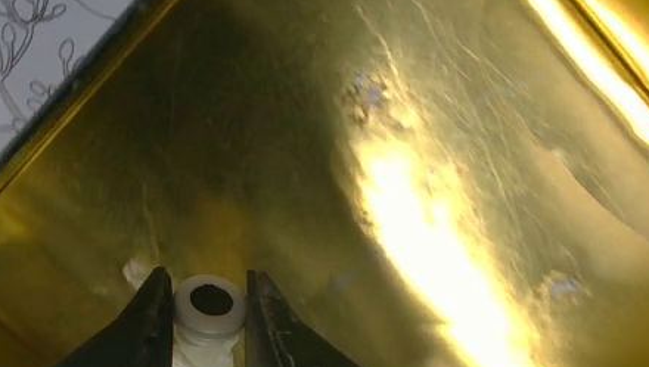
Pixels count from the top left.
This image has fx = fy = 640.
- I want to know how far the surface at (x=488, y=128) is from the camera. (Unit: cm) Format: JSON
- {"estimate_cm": 16.9}
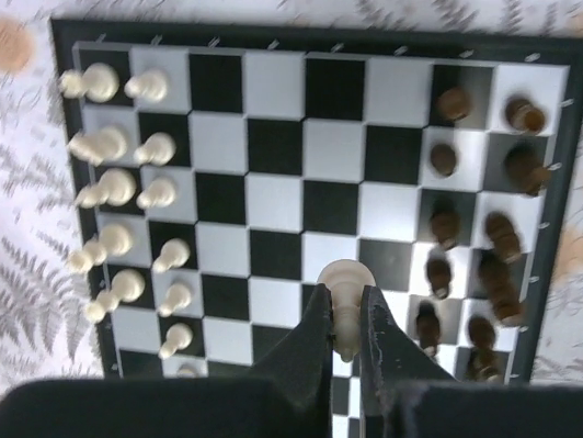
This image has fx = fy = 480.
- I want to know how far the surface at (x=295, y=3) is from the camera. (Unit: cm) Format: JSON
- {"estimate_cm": 25.4}
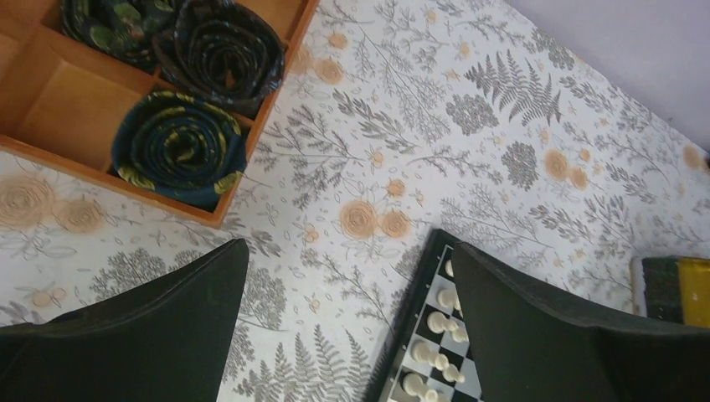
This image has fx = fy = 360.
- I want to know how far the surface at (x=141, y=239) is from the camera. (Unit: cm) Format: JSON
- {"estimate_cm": 30.1}
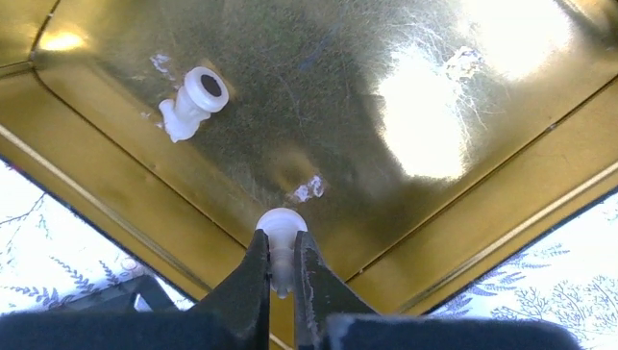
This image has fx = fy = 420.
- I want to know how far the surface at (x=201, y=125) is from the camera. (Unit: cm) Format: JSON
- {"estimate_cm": 17.1}
